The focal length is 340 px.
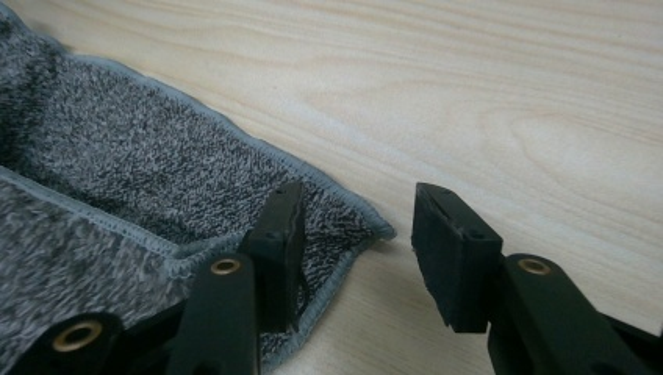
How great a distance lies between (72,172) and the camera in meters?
0.155

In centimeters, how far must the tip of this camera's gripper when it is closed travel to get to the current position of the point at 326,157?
3.9

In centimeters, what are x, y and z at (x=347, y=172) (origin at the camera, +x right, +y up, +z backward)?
(0.7, 0.6, -14.0)

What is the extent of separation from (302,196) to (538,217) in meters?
0.087

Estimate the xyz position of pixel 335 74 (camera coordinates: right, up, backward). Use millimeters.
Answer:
(2, 52, -158)

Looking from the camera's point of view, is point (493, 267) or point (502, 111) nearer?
point (493, 267)

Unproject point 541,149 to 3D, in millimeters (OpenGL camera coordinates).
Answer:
(82, 15, -131)

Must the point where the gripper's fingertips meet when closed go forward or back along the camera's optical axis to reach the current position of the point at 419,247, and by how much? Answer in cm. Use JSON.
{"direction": "back", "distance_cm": 1.8}

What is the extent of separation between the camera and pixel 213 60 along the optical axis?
0.172 meters

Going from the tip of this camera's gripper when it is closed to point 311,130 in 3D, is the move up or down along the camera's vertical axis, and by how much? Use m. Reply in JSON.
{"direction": "up", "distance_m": 0.031}

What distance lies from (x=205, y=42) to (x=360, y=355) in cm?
16.5

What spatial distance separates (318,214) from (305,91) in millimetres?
67

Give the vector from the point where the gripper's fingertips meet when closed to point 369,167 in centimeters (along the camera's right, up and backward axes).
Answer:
(0.7, 1.4, -2.7)

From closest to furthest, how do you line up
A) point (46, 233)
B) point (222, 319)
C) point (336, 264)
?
1. point (222, 319)
2. point (336, 264)
3. point (46, 233)

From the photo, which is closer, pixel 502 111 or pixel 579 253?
pixel 579 253

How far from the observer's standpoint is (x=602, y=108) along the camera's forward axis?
13.2 cm

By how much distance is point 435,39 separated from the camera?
155 mm

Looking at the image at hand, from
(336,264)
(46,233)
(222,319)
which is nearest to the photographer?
(222,319)

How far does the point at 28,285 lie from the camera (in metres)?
0.125

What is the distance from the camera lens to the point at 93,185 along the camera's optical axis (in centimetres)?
14.9

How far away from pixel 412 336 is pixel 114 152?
150mm

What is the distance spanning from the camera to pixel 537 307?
2.21 inches

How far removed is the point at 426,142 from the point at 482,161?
0.023m

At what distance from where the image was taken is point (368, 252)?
114mm

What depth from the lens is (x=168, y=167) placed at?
0.478 ft

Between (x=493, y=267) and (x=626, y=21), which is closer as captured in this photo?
(x=493, y=267)
